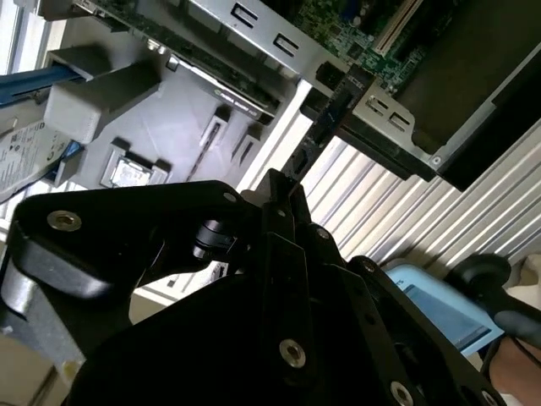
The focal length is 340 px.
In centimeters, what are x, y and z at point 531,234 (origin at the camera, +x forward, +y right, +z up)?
(41.8, 33.1, -4.1)

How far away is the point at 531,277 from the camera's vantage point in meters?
0.61

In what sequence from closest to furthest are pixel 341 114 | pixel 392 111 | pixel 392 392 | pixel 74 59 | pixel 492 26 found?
pixel 392 392 → pixel 341 114 → pixel 392 111 → pixel 492 26 → pixel 74 59

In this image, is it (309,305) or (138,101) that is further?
(138,101)

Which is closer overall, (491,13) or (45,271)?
(45,271)

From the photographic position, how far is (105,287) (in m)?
0.07

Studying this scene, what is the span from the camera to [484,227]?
409mm

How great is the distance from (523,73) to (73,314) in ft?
0.69

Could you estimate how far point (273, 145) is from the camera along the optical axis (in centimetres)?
35.4

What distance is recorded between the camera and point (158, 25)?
26.9cm

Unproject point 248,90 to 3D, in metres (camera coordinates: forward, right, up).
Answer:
(0.268, -0.017, 0.090)

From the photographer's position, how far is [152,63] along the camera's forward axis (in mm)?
309

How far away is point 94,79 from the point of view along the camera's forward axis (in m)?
0.23

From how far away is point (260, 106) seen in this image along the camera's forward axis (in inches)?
10.23

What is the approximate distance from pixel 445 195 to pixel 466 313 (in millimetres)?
166

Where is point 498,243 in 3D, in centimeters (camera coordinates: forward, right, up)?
(42.3, 29.2, -5.2)

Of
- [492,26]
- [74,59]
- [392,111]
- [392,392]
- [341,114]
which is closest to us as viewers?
[392,392]

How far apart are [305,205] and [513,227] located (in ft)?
1.30

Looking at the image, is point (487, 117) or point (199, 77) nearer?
point (487, 117)

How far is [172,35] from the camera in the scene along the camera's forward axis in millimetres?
265

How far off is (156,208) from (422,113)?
24.4 centimetres

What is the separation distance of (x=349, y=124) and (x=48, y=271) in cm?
16.4
